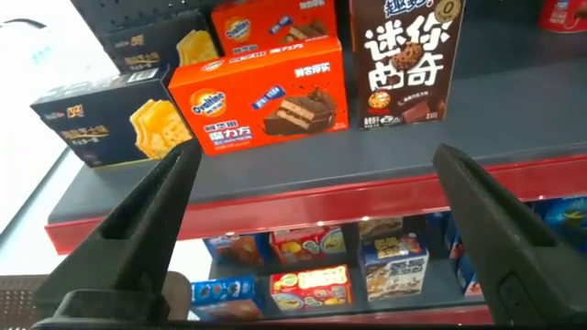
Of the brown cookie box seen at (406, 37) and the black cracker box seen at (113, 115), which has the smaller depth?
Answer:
The brown cookie box
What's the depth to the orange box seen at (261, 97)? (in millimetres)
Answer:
Approx. 307 mm
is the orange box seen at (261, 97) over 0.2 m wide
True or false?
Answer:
False
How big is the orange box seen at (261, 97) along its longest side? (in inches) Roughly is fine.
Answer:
Approx. 7 in
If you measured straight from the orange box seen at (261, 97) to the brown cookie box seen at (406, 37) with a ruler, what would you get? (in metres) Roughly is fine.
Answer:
Approx. 0.15 m
